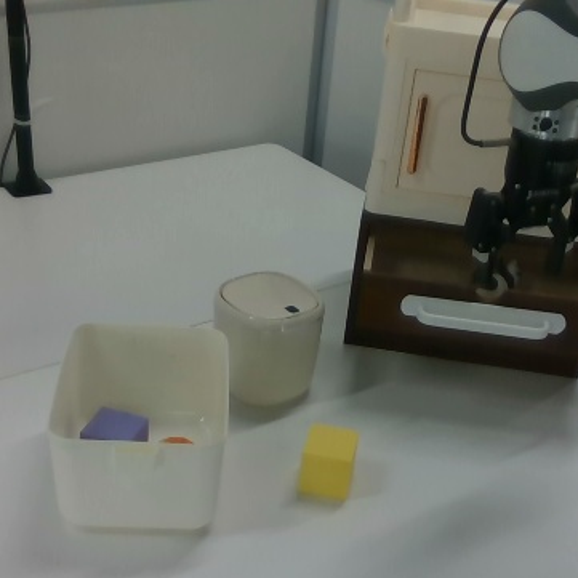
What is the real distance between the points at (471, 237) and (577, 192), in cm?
12.8
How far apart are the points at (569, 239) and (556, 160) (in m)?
0.120
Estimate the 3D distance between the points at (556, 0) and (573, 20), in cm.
3.2
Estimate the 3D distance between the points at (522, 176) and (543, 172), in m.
0.022
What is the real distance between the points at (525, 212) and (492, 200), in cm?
4.3
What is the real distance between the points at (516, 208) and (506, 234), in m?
0.028
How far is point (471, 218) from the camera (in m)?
1.029
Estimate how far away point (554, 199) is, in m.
1.035
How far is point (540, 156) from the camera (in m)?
0.979
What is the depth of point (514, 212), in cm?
102.4
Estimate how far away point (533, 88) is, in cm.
82.7
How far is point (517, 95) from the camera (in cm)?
85.0
